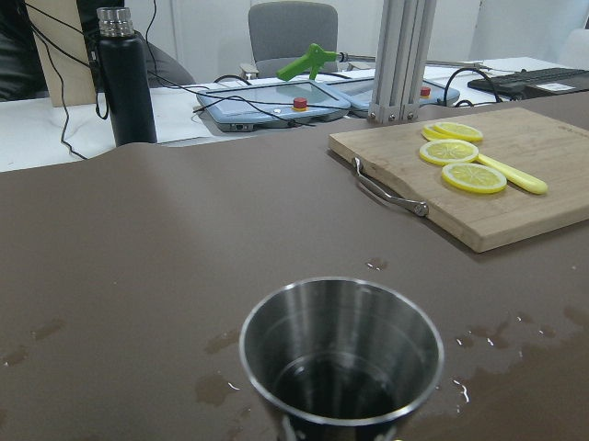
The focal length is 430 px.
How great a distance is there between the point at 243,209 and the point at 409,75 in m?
0.327

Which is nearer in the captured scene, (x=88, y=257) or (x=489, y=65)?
(x=88, y=257)

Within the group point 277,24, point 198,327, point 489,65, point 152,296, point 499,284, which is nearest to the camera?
point 198,327

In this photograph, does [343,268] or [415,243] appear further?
[415,243]

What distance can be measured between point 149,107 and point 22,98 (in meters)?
0.613

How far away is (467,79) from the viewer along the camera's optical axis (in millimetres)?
1301

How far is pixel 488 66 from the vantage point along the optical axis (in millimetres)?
1455

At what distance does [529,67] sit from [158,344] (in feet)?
5.387

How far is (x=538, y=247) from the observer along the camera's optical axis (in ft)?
1.141

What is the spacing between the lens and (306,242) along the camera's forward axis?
344mm

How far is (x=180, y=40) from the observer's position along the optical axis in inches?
88.01

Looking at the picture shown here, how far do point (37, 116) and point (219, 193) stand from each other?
2.343 feet

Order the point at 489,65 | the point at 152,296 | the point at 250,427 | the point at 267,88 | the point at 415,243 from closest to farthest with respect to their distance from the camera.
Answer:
1. the point at 250,427
2. the point at 152,296
3. the point at 415,243
4. the point at 267,88
5. the point at 489,65

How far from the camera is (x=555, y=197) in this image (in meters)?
0.387

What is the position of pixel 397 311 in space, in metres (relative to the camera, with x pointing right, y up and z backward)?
(0.045, -0.040, -0.190)

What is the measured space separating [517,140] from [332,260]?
33.0 centimetres

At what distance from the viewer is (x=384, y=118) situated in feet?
1.909

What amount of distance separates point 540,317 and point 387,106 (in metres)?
0.370

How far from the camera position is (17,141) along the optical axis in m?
0.786

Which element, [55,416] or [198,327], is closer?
[55,416]

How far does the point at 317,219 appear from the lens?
1.231ft

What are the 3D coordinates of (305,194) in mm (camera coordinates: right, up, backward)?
(10, 28, -415)

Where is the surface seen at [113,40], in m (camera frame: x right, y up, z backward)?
(-0.282, 0.284, -0.664)
